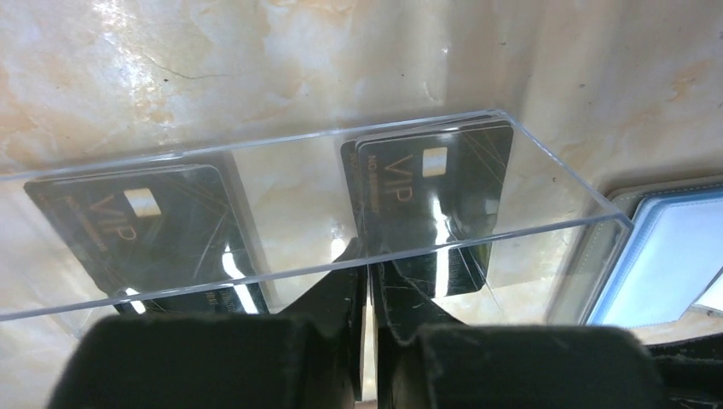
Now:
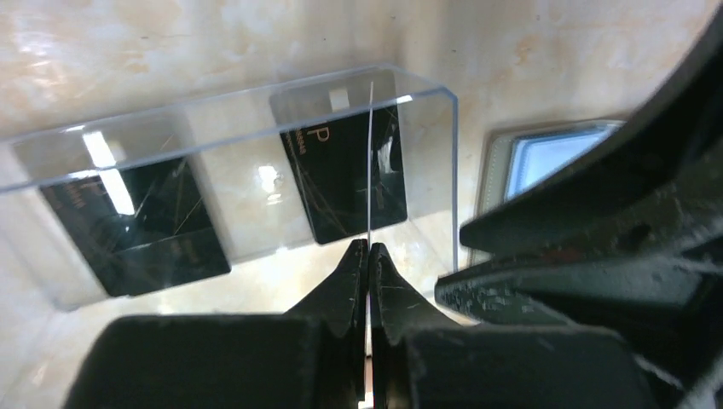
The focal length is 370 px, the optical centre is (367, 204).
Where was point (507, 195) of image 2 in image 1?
[613, 262]
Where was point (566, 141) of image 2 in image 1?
[714, 202]
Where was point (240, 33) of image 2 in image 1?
[289, 70]
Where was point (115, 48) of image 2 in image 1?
[130, 94]
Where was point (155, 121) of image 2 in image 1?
[184, 176]
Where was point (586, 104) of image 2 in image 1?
out of view
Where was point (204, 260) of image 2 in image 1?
hidden
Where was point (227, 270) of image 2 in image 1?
hidden
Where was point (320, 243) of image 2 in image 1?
hidden
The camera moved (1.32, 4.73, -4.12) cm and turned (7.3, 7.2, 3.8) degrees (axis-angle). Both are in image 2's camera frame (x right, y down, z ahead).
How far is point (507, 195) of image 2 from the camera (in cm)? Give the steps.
Same point in image 1: (613, 262)
Lens distortion: small
Corrected for the turn = (613, 262) rotated by (-7.3, -7.2, -3.8) degrees = (560, 291)
Parallax in y = 291 − 195 = 96 px
Pixels from centre = 291 − 204 = 87 px
Depth = (focal length × move down − pixels from centre × move ahead) / parallax = (370 × 4.73 − 87 × (-4.12)) / 96 = (1750.1 − (-358.44)) / 96 = 2108.54 / 96 = 22.0 cm
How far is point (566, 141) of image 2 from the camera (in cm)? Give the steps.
Same point in image 1: (714, 202)
Lens distortion: small
Corrected for the turn = (714, 202) rotated by (-7.3, -7.2, -3.8) degrees = (637, 228)
Parallax in y = 228 − 141 = 87 px
Pixels from centre = 228 − 204 = 24 px
Depth = (focal length × move down − pixels from centre × move ahead) / parallax = (370 × 4.73 − 24 × (-4.12)) / 87 = (1750.1 − (-98.88)) / 87 = 1848.98 / 87 = 21.3 cm
